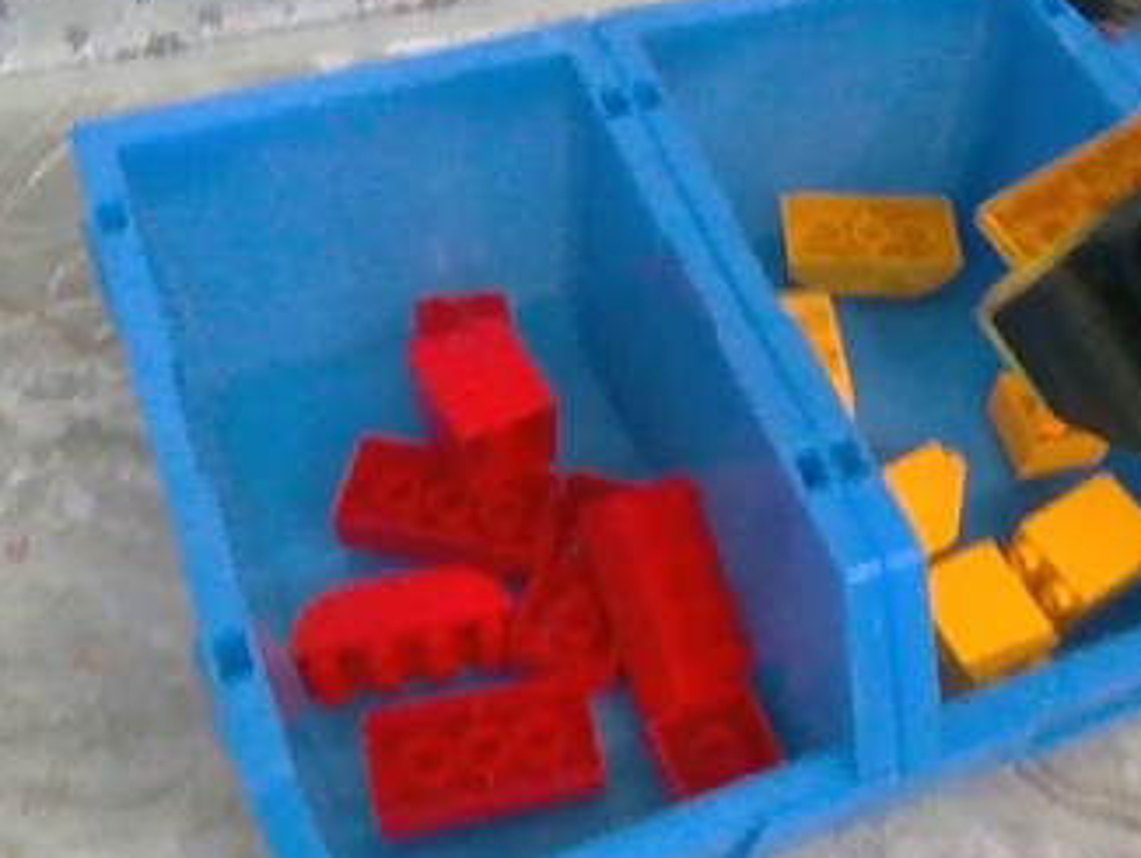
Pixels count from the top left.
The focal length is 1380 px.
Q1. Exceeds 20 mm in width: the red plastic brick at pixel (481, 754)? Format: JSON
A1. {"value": true}

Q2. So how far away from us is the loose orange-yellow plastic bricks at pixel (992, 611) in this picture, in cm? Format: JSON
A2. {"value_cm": 41.4}

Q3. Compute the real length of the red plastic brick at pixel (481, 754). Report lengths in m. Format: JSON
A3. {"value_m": 0.063}

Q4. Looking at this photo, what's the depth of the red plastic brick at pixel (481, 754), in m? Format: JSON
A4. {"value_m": 0.388}

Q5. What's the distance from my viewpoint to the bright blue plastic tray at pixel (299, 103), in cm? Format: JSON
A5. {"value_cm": 38.5}

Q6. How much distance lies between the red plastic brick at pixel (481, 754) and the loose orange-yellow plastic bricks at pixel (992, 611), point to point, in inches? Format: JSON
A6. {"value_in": 6.1}

